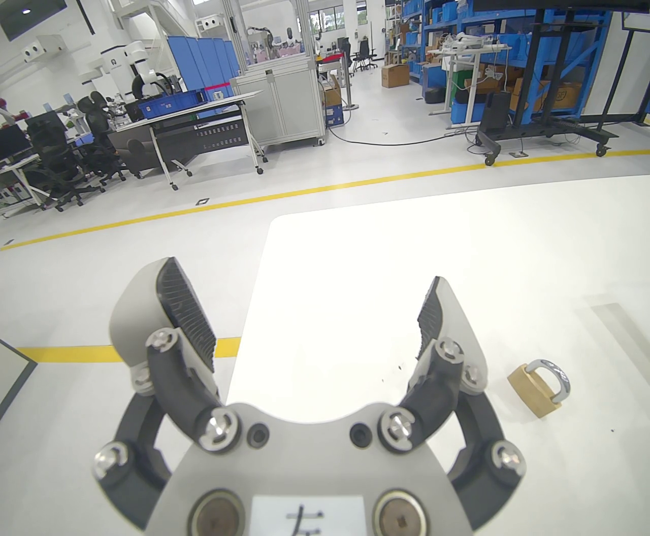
For pixel [142, 392] and pixel [232, 257], whose distance to the camera is larger?
=> pixel [232, 257]
How far does the camera sit from pixel [350, 147], in feet?
=> 9.0
Find the distance between pixel [263, 175] and pixel [232, 257]. Give it in feet.
=> 4.4
What's the depth to pixel [263, 175], in feet?
=> 8.6
Is pixel [165, 241] in excess of 3 ft from the lens?
=> yes
